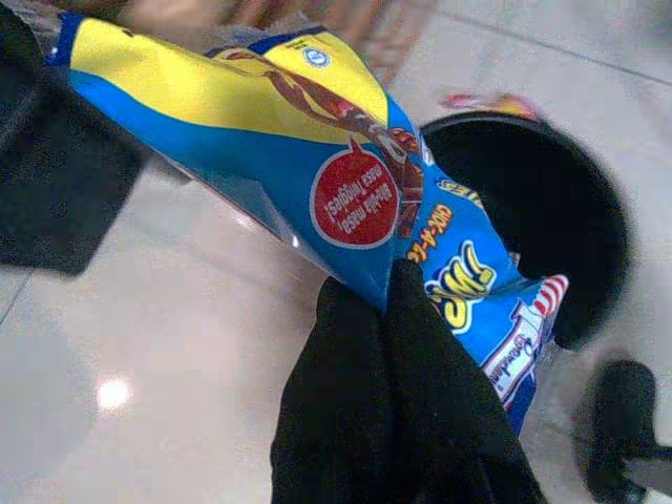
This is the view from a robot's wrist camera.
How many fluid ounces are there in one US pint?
16 fluid ounces

Check whether the distance from the camera to the crinkly blue-yellow snack bag at <316, 169> exceeds 4.2 cm. True or false?
true

From the surface at <184, 418>, how far is the crinkly blue-yellow snack bag at <316, 169>?
around 67.6 cm

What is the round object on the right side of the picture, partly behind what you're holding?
A round, open bin

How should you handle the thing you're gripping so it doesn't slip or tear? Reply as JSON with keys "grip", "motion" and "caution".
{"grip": "firm but gentle pinch on the flexible material", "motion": "slow and steady", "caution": "avoid sharp tugs, as thin packaging can tear or slip"}

Quick one: depth of the surface at <103, 440>?
around 66.4 cm

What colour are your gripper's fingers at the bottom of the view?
Black

